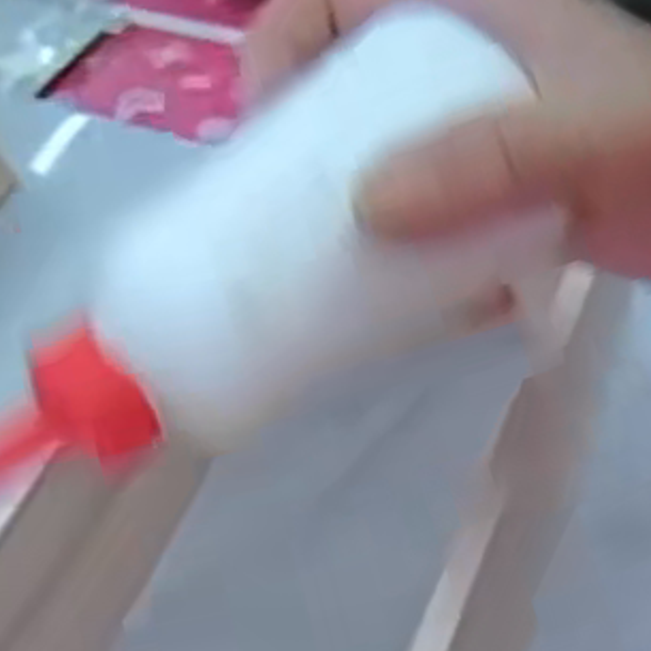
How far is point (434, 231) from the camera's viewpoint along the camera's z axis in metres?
0.28

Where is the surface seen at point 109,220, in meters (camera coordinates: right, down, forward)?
(-0.085, -0.042, 0.568)

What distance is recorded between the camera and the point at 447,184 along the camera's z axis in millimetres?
274

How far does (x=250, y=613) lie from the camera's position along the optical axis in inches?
17.43

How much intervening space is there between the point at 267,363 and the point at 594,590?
6.92 inches

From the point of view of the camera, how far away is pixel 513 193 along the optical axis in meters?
0.28

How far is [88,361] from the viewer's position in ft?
0.91

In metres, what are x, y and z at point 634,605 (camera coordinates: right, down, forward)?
(0.092, 0.083, 0.419)

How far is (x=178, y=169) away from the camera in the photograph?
0.57 m

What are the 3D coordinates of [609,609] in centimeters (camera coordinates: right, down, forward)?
(8.3, 8.3, 41.5)

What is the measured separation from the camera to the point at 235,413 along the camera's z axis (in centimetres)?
28.7

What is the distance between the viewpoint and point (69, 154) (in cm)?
58.0

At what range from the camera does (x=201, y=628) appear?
44.1 centimetres

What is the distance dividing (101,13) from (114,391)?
435 mm
